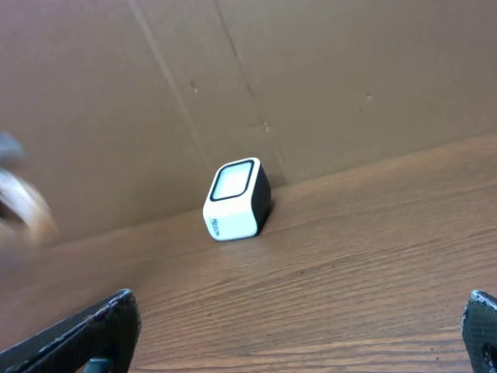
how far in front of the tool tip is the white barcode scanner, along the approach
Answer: About 381 millimetres.
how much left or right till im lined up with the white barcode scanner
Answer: Left: 98 millimetres.
